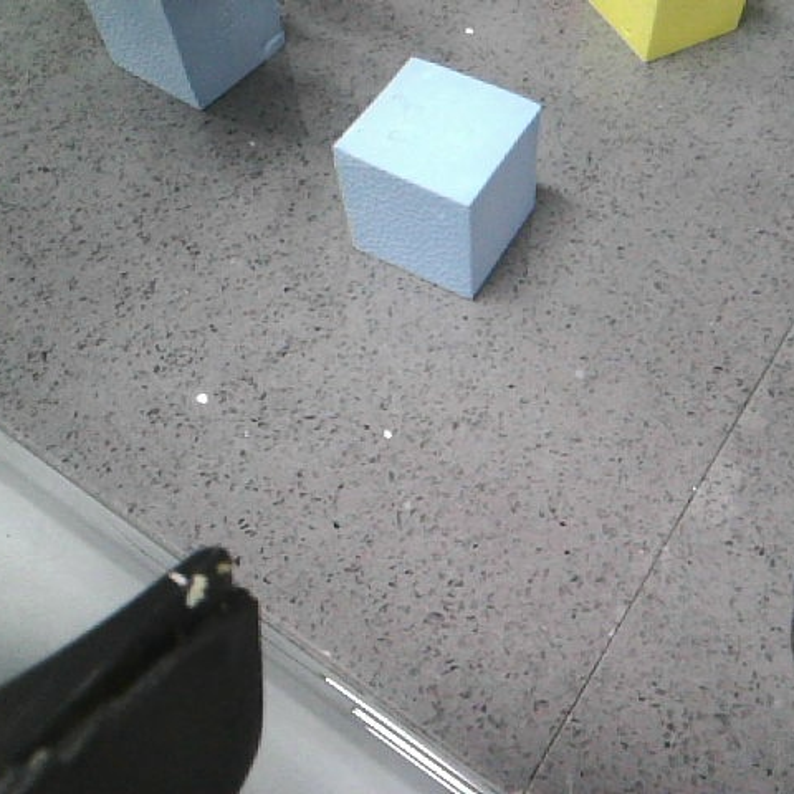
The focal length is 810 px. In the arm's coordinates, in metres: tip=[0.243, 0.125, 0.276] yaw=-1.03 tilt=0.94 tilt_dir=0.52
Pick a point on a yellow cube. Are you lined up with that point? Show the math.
Yellow cube: pixel (659, 28)
Where the gripper would land if it went straight down: (509, 772)
Error right in the image ≈ 0.078 m
Error up in the image ≈ 0.332 m
Image right, in the arm's axes = (cos(yaw), sin(yaw)) = (cos(-1.03), sin(-1.03)) = (0.515, -0.857)
Image up, in the arm's axes = (-sin(yaw), cos(yaw)) = (0.857, 0.515)
Move = error right × image right + error up × image up = 0.078 × (0.515, -0.857) + 0.332 × (0.857, 0.515) = (0.325, 0.104) m
Goal = tip + move = (0.243, 0.125) + (0.325, 0.104) = (0.568, 0.229) m
Length of the move = √(0.325² + 0.104²) = 0.341 m
Lined up (within 0.02 m)? 0.341 ≥ 0.02, so no
